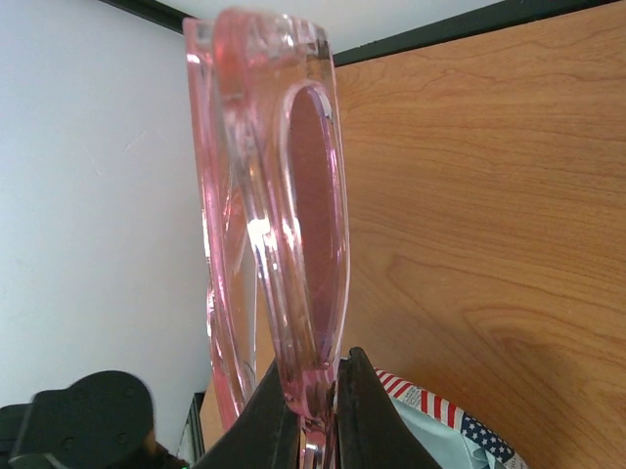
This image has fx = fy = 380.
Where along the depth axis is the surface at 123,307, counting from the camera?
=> 75.5 cm.
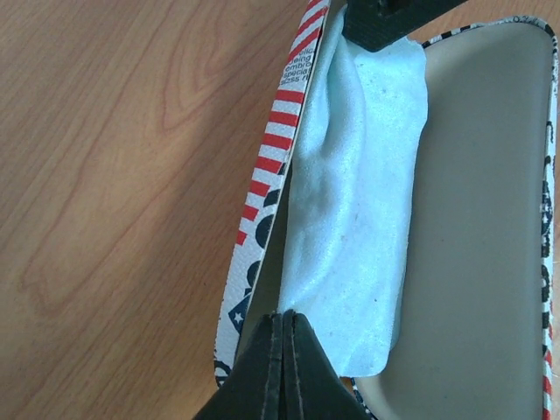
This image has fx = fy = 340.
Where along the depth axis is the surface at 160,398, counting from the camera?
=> 13.1 cm.
